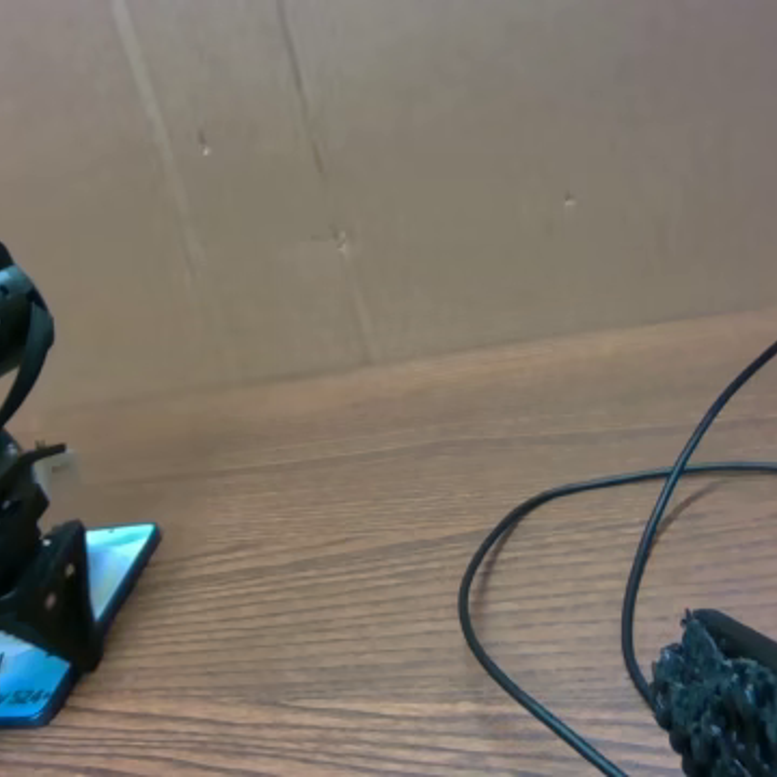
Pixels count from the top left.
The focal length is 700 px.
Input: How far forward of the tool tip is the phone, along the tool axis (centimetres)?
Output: 20.2 centimetres forward.
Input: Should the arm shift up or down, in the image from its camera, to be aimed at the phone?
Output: Go down to aim at the phone.
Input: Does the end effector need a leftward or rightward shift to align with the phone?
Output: Pretty sure it's left.
